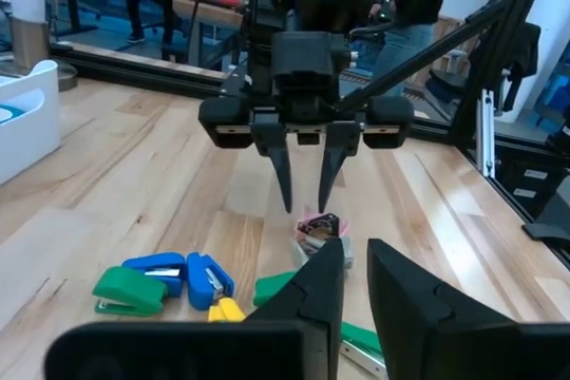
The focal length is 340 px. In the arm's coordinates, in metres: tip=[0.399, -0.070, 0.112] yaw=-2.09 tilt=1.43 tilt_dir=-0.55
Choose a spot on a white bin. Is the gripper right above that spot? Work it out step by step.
White bin: at (21, 98)
Going straight down, the gripper lands: below the image
Error right in the image ≈ -0.272 m
Error up in the image ≈ 0.211 m
Image right, in the arm's axes = (cos(yaw), sin(yaw)) = (cos(-2.09), sin(-2.09)) = (-0.496, -0.868)
Image up, in the arm's axes = (-sin(yaw), cos(yaw)) = (0.868, -0.496)
Move = error right × image right + error up × image up = -0.272 × (-0.496, -0.868) + 0.211 × (0.868, -0.496) = (0.318, 0.131) m
Goal = tip + move = (0.399, -0.070) + (0.318, 0.131) = (0.717, 0.061) m
Distance to move = √(0.318² + 0.131²) = 0.344 m
Lined up (within 0.02 m)? 0.344 ≥ 0.02, so no
